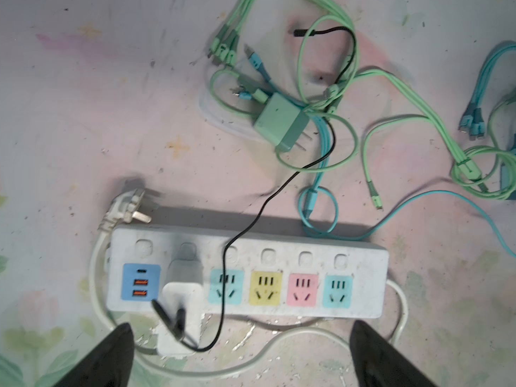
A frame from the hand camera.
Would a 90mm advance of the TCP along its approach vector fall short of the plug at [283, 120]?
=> Yes.
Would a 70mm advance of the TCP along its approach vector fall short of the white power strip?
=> Yes.
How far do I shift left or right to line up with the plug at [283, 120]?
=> 48mm to the right.
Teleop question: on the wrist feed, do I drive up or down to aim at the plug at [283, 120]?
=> Up.
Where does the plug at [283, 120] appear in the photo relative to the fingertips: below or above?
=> Above.
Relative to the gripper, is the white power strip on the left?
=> No.
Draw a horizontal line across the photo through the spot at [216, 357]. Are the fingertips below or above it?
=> Above.
